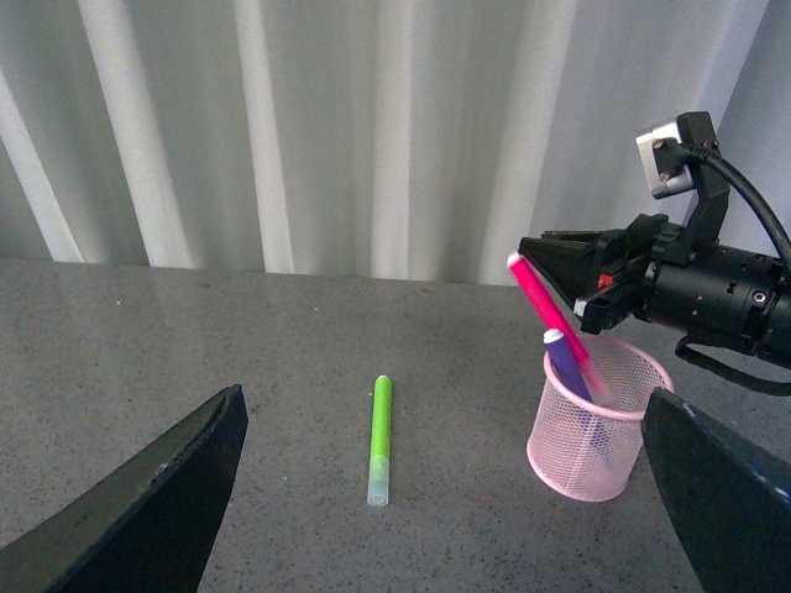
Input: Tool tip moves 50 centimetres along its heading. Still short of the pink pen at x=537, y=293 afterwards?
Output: No
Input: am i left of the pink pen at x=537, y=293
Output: Yes
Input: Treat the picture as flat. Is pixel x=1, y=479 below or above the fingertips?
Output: Below
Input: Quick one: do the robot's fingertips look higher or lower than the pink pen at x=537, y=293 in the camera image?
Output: Lower
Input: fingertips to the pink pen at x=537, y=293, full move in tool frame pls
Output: 8.6 centimetres to the right / 8.9 centimetres down / 21.1 centimetres forward
